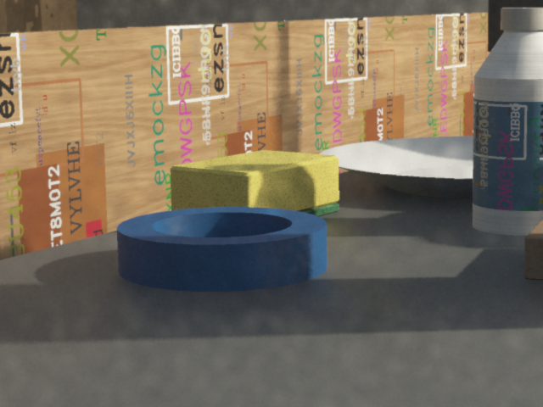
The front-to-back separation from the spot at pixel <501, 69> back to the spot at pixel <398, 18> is 1128mm.
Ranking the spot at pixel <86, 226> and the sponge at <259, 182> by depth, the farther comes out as the spot at pixel <86, 226>.
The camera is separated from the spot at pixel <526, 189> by 746mm.
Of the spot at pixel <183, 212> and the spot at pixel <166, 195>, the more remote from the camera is the spot at pixel <166, 195>.
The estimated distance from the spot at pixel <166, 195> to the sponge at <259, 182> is 655mm.
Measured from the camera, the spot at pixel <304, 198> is 809mm away.
